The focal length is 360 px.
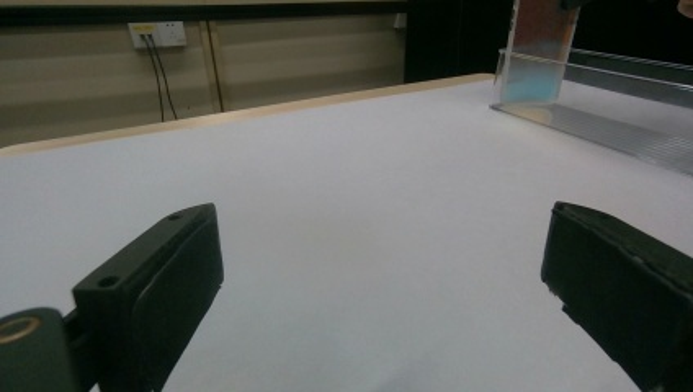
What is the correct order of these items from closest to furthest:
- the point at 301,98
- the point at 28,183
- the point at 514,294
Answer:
the point at 514,294, the point at 28,183, the point at 301,98

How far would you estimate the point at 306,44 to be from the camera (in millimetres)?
1556

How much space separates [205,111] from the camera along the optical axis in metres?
1.436

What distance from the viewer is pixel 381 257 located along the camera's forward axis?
22.4cm

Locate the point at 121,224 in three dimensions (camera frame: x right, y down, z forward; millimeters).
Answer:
(-156, 20, 244)

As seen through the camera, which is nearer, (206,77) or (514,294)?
(514,294)

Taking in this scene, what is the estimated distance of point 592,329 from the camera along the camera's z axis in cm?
8.0

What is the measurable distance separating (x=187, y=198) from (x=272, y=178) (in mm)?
68

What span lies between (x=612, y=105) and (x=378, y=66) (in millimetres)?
1599

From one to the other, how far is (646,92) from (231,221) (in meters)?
0.388

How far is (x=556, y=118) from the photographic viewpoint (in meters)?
0.403

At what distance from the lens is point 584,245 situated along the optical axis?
80mm

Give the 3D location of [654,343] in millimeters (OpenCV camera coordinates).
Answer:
(56, 27, 64)

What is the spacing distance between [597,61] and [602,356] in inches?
15.45

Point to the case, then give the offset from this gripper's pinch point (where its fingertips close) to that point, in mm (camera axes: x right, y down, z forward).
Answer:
(535, 49), offset (220, -186, 316)

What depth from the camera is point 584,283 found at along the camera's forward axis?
81 millimetres

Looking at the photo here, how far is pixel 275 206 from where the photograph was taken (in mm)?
267

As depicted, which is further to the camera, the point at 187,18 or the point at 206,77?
the point at 206,77
